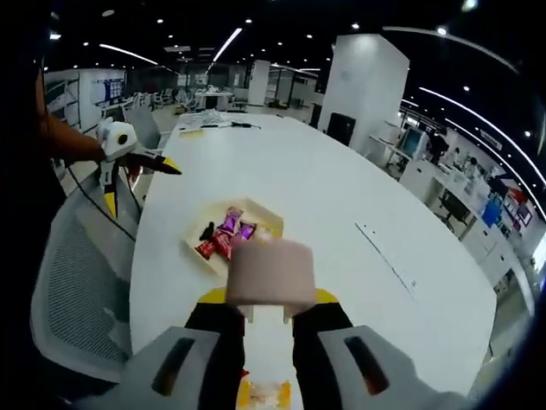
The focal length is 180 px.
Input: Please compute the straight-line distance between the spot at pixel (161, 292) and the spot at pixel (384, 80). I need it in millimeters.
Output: 3535 mm.
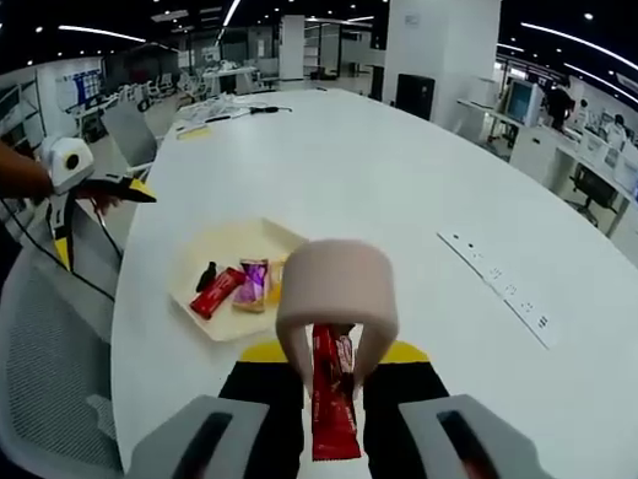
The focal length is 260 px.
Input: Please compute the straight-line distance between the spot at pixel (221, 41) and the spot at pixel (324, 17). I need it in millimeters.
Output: 2758 mm.
